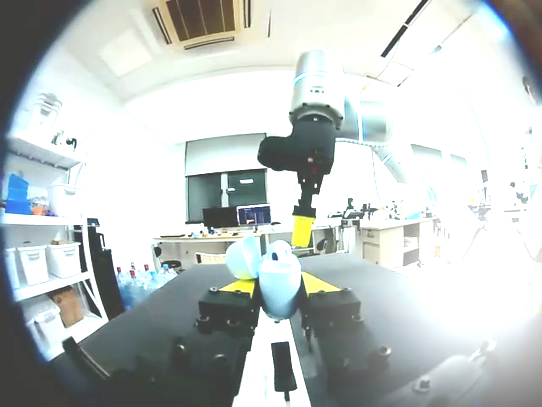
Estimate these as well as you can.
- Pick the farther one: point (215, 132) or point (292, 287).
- point (215, 132)
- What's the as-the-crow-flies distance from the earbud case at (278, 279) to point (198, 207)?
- Estimated: 3.31 meters.
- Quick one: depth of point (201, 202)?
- 3.08 meters, roughly.
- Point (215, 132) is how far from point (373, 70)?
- approx 2.65 meters
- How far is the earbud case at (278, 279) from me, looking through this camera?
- Maybe 0.10 meters.
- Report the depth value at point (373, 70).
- Maybe 1.41 meters.
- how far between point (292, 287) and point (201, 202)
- 3.31 meters
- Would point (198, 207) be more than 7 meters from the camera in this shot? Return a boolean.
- false
